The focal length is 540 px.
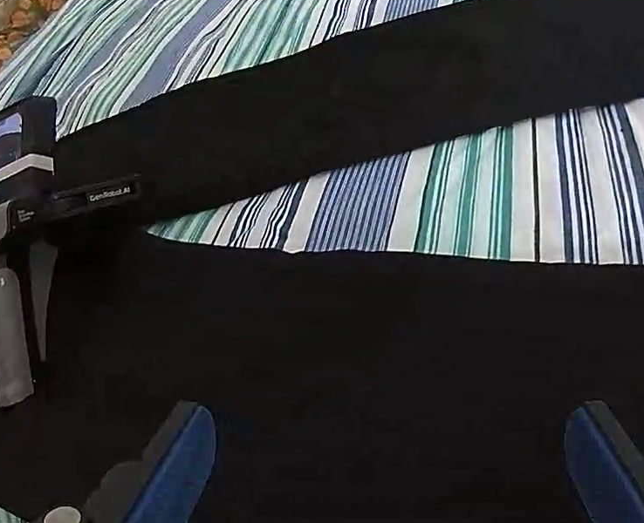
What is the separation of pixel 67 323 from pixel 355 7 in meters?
0.391

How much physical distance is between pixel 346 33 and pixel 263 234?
0.755ft

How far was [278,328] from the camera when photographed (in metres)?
0.256

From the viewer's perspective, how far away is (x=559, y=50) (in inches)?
12.67

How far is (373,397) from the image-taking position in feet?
0.674

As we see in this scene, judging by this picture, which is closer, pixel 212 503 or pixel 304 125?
pixel 212 503

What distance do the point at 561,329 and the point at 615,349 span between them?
0.078ft

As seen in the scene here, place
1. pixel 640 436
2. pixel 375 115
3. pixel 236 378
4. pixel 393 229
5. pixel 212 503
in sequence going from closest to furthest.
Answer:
1. pixel 640 436
2. pixel 212 503
3. pixel 236 378
4. pixel 393 229
5. pixel 375 115

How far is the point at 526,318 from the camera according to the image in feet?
0.668

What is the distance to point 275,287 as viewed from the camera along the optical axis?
0.917 feet

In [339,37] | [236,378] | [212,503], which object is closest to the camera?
[212,503]

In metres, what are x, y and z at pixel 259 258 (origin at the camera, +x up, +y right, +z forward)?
(0.002, -0.036, 0.303)

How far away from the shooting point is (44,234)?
34.9 cm

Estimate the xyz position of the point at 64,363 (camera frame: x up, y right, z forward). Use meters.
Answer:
(-0.064, -0.167, 0.311)

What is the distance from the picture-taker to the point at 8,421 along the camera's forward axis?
0.978 ft

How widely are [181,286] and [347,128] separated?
153 millimetres

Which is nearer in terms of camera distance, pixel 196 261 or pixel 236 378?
pixel 236 378

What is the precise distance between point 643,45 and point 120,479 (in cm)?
37.2

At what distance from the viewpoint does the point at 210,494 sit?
0.205 m

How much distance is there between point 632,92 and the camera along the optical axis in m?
0.276

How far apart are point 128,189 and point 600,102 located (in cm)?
33.8

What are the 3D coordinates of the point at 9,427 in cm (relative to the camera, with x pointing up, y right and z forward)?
(-10.5, -20.6, 29.3)

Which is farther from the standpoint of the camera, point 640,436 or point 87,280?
point 87,280
